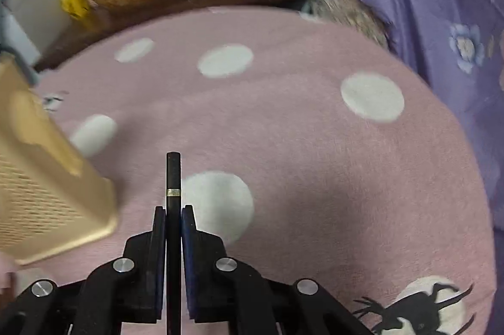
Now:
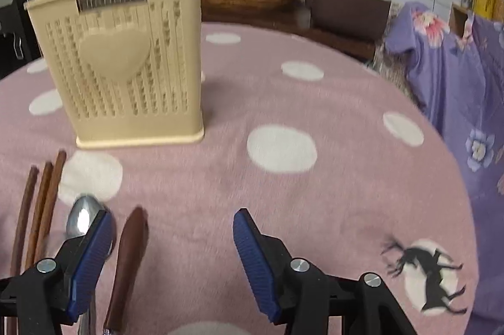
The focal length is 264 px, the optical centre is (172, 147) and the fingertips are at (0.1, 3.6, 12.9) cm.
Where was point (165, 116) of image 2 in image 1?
[65, 225]
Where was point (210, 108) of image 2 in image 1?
[120, 175]
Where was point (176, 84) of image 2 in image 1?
[48, 203]
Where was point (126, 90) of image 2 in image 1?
[14, 222]
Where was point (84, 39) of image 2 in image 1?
out of view
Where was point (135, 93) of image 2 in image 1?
[22, 221]
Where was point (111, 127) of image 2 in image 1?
[30, 246]
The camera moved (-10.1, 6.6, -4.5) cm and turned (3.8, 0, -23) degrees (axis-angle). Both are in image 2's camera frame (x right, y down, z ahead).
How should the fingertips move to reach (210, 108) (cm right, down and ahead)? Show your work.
In image 1: (120, 175)
Lens distortion: small
Without the rotation = (120, 175) rotated by (-3.8, 0, 23) degrees = (109, 170)
Parallax in x = 109 - 210 = -101 px
Pixels from centre = 109 - 172 = -63 px
Depth = (focal length * move right - pixels from centre * move ahead) / parallax = (264 * (-10.1) - (-63) * (-4.5)) / (-101) = (-2666.4 - 283.5) / (-101) = -2949.9 / (-101) = 29.2 cm
Right of the camera = (x - centre x) * depth / focal length = (210 - 172) * 29.2 / 264 = 4.2 cm
Down from the camera = (y - centre y) * depth / focal length = (108 - 147) * 29.2 / 264 = -4.3 cm
From the fingertips = (right, down, depth) - fingertips = (4.2, -4.3, 29.2) - (0.1, 3.6, 12.9) = (4.1, -7.9, 16.3) cm
Would the fingertips close on that exact spot? no
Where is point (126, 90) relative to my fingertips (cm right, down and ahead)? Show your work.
In image 1: (14, 222)
Lens distortion: too large to triangulate
Estimated depth ~ 21.8 cm
Right of the camera ~ -3.9 cm
Down from the camera ~ -4.9 cm
From the fingertips = (right, down, depth) - fingertips = (-3.9, -4.9, 21.8) - (0.1, 3.6, 12.9) = (-4.0, -8.5, 8.9) cm
Would the fingertips close on that exact spot? no
